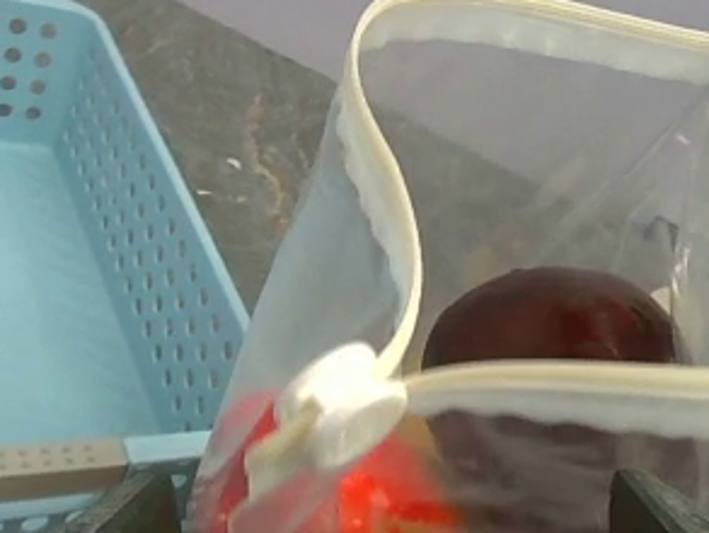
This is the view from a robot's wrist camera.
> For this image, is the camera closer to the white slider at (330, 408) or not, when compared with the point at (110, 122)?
Yes
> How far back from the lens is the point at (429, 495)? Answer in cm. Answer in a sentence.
Measured from the camera, the point at (429, 495) is 16.0 cm away.
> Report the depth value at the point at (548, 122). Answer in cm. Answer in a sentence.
From where the picture was taken, the point at (548, 122) is about 25.1 cm away.
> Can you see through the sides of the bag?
Yes, the bag is made of clear, see-through material.
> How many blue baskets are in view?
Just one.
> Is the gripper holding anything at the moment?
No, its fingers are apart at the bottom edges of the view and don't appear to be gripping anything.
